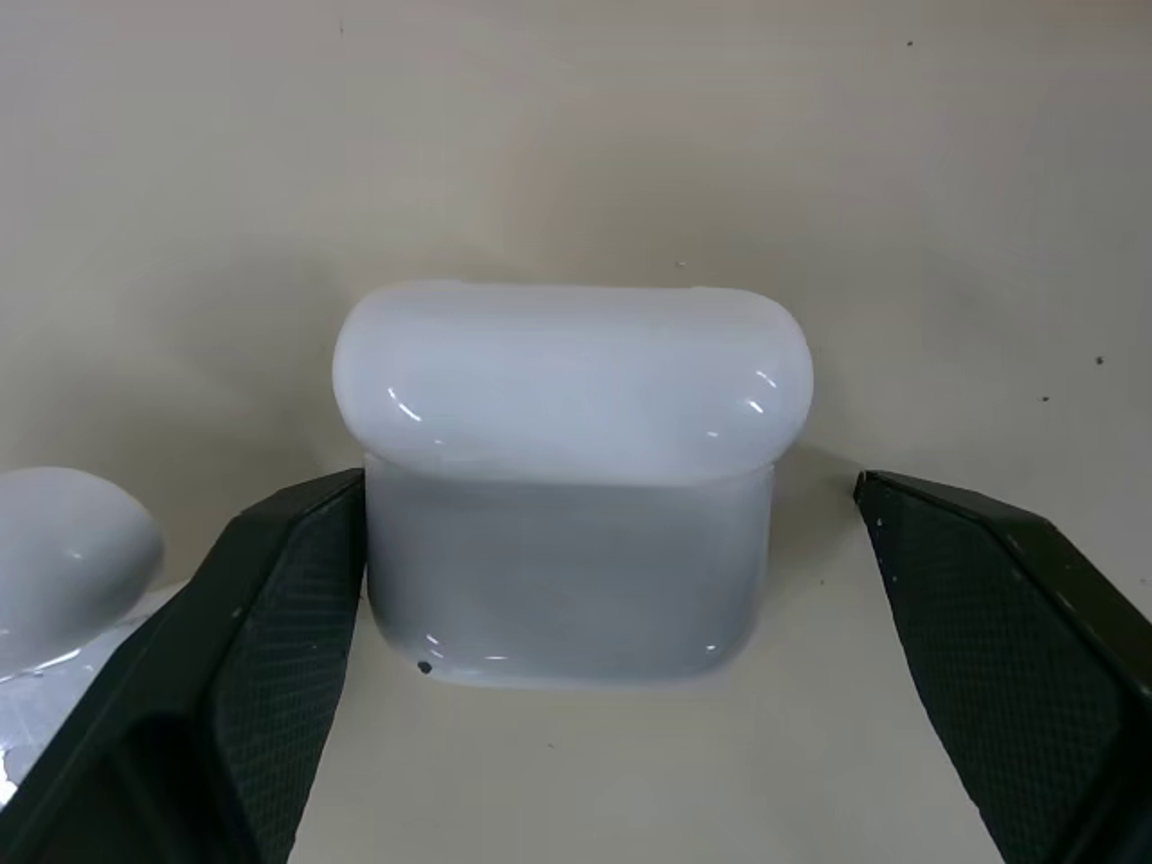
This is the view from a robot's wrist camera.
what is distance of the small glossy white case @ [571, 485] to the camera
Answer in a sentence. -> The small glossy white case @ [571, 485] lies at roughly 8 centimetres from the camera.
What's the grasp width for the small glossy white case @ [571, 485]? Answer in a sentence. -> The width across the small glossy white case @ [571, 485] works out to 5 centimetres.
